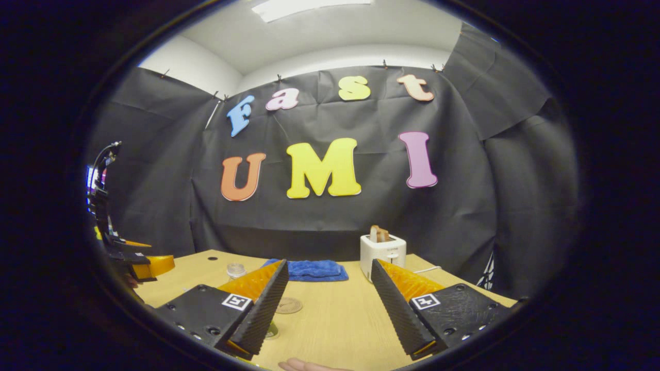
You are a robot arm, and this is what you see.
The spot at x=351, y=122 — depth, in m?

Estimated at 0.803 m.

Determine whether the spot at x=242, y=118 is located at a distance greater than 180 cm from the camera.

No.

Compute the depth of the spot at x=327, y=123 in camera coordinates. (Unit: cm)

It's 83.3 cm away.

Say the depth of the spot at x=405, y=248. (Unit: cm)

Somewhere near 43.5 cm.

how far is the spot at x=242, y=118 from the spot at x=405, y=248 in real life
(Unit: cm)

Best guess: 135.8 cm.

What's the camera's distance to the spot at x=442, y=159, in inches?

25.0 in.

